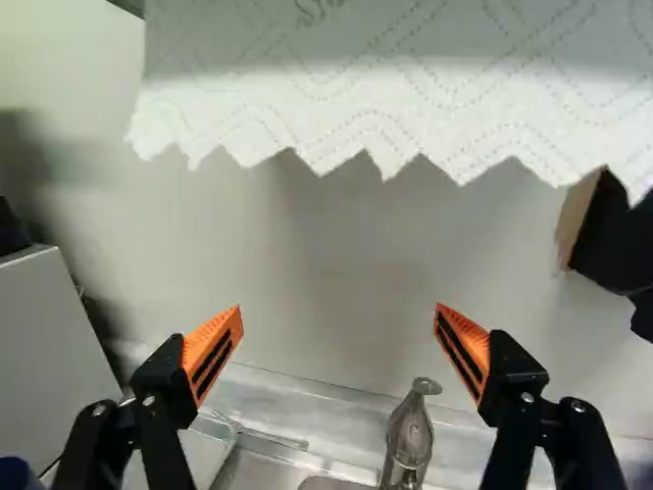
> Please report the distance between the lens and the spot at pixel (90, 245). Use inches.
Around 15.9 inches.
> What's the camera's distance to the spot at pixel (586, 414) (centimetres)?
Looks like 9.4 centimetres.
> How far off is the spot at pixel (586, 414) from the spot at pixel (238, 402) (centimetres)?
Around 46.9 centimetres, point to point.
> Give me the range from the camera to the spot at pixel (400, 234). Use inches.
11.2 inches from the camera.
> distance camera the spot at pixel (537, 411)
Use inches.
Roughly 3.8 inches from the viewpoint.
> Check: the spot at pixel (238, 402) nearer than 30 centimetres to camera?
No
